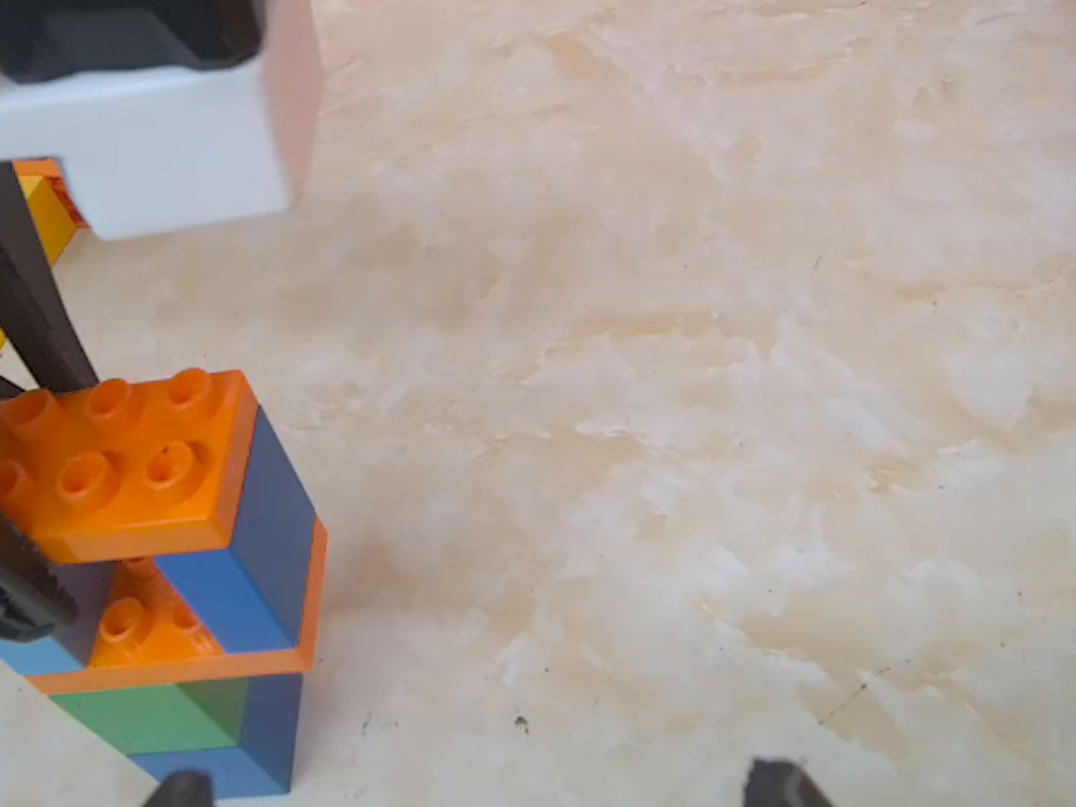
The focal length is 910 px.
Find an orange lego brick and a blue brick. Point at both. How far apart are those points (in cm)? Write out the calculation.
Orange lego brick: pixel (116, 465), depth ≈ 16.5 cm
Blue brick: pixel (242, 584), depth ≈ 17.1 cm
Difference across the image ≈ 3.1 cm
Depth difference = 17.1 − 16.5 = 0.6 cm
Distance = √(difference across the image² + depth difference²) = √(3.1² + 0.6²) = 3.2 cm
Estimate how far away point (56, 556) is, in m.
0.162
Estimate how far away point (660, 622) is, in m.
0.268
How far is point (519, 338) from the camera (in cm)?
34.6
